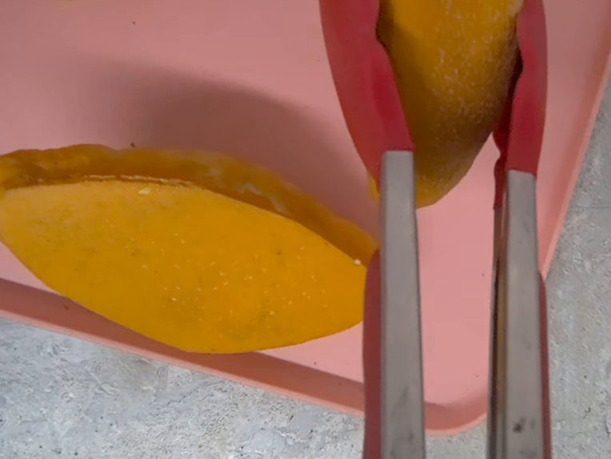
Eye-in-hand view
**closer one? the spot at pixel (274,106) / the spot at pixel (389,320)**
spot at pixel (389,320)

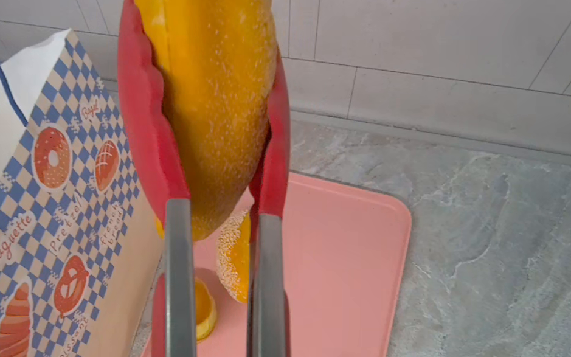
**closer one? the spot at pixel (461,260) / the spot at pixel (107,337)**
spot at pixel (107,337)

